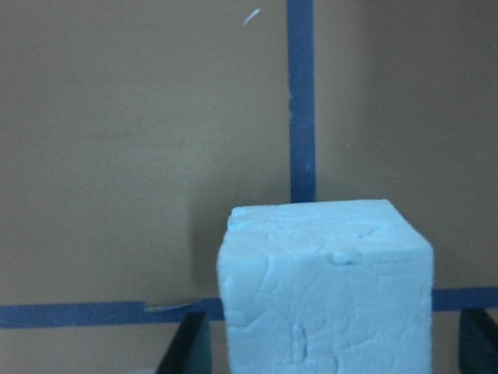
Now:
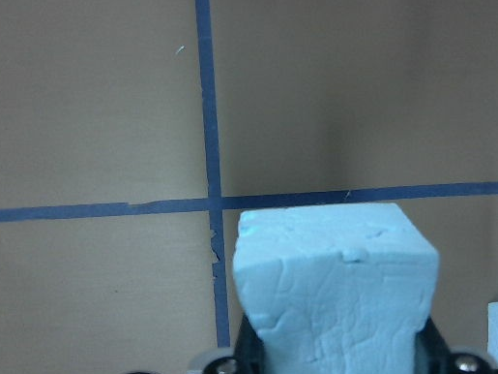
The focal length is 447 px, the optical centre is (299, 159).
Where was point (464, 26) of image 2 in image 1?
out of view
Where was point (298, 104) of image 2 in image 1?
[470, 135]
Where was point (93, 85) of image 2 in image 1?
[88, 92]
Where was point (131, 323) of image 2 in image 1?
out of view
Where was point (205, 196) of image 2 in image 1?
hidden
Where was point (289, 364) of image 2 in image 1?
moved
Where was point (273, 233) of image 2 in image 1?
moved
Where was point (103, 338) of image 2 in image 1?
out of view
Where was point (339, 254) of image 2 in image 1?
moved
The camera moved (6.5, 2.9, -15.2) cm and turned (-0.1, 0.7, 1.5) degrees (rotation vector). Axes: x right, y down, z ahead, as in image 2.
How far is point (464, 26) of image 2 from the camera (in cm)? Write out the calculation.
Match in image 1: out of view, so can't triangulate
Depth: about 32.6 cm
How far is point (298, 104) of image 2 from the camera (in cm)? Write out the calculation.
Match in image 1: (470, 135)
Lens distortion: small
Corrected for the turn = (470, 135) rotated by (0.1, -0.7, -1.5) degrees = (463, 130)
Parallax in x = 463 - 298 = 165 px
Pixels from centre = 463 - 299 = 164 px
Depth = (focal length * move right - pixels from centre * move ahead) / parallax = (447 * 6.5 - 164 * (-15.2)) / 165 = (2905.5 - (-2492.8)) / 165 = 5398.3 / 165 = 32.7 cm
